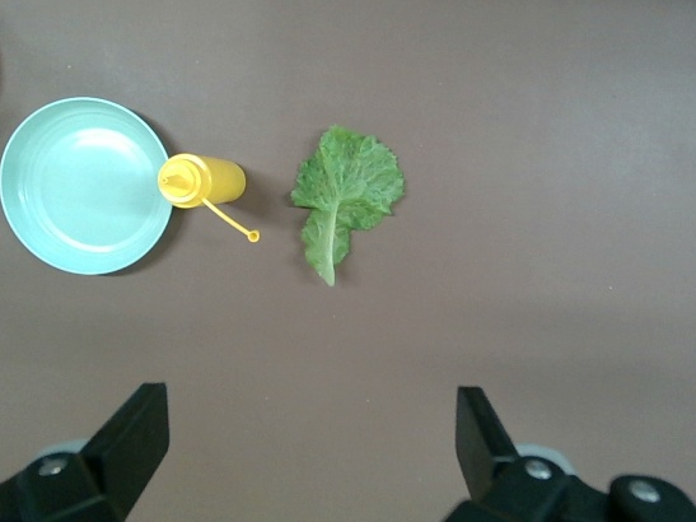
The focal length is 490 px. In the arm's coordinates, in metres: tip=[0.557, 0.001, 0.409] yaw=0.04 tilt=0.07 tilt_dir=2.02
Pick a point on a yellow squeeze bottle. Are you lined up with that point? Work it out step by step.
Yellow squeeze bottle: at (191, 181)
Where the gripper would land: (346, 251)
Error right in the picture ≈ -0.127 m
Error up in the picture ≈ 0.079 m
Picture right, in the arm's axes = (cos(yaw), sin(yaw)) = (cos(0.04), sin(0.04)) = (0.999, 0.040)
Picture up, in the arm's axes = (-sin(yaw), cos(yaw)) = (-0.040, 0.999)
Move = error right × picture right + error up × picture up = -0.127 × (0.999, 0.040) + 0.079 × (-0.040, 0.999) = (-0.130, 0.074) m
Goal = tip + move = (0.557, 0.001) + (-0.130, 0.074) = (0.427, 0.075) m
Distance to move = √((-0.130)² + 0.074²) = 0.150 m
Lined up (within 0.02 m)? 0.150 ≥ 0.02, so no
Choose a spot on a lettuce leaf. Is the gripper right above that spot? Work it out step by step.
Lettuce leaf: at (350, 183)
Where the gripper would land: (346, 251)
Error right in the picture ≈ 0.007 m
Error up in the picture ≈ 0.077 m
Picture right, in the arm's axes = (cos(yaw), sin(yaw)) = (cos(0.04), sin(0.04)) = (0.999, 0.040)
Picture up, in the arm's axes = (-sin(yaw), cos(yaw)) = (-0.040, 0.999)
Move = error right × picture right + error up × picture up = 0.007 × (0.999, 0.040) + 0.077 × (-0.040, 0.999) = (0.004, 0.077) m
Goal = tip + move = (0.557, 0.001) + (0.004, 0.077) = (0.561, 0.078) m
Distance to move = √(0.004² + 0.077²) = 0.077 m
Lined up (within 0.02 m)? 0.077 ≥ 0.02, so no
